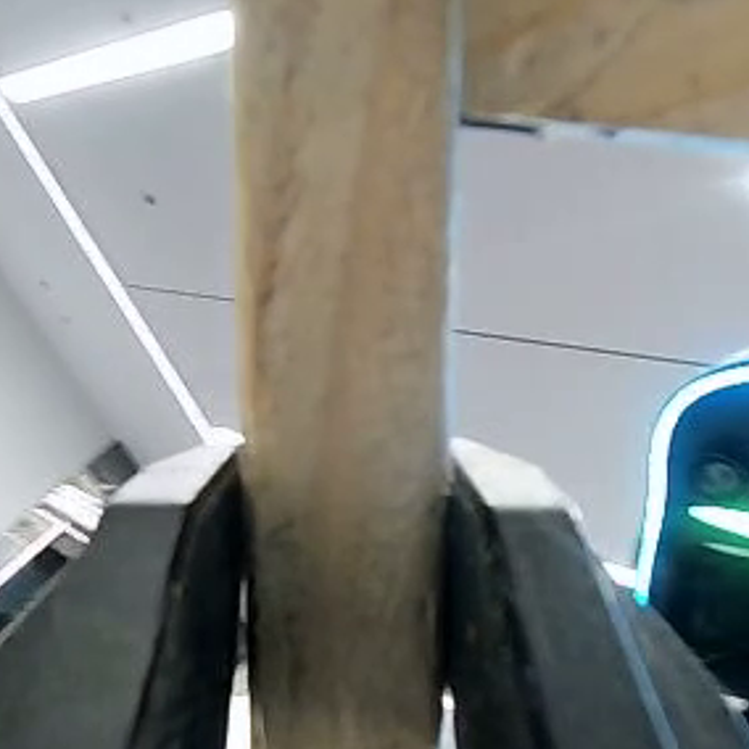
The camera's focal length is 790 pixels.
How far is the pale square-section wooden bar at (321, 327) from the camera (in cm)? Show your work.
Physical size ≈ 2.1 cm
Edge pixels: (238, 327), (447, 327)
Size in the image = 447 − 238 = 209 px
Depth = focal length × physical size ÷ size in the image = 790 × 2.1 ÷ 209 = 7.9 cm
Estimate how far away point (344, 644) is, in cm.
8.5
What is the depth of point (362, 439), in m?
0.082
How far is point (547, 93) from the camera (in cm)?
8.2
